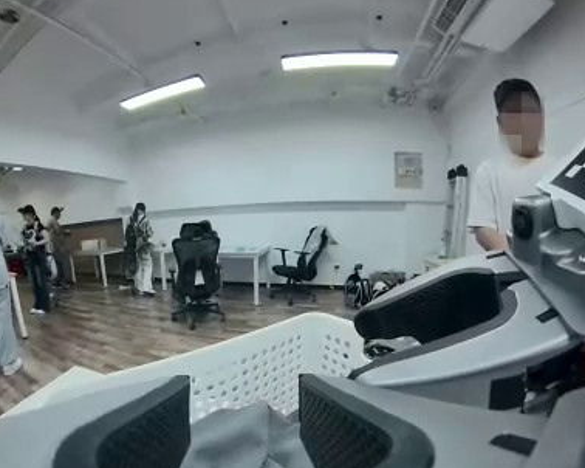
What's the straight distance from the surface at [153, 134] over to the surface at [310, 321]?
5.27 m
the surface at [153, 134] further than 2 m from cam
Yep
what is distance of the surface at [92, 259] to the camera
4.49 m
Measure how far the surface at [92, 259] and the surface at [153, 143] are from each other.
3.36 m
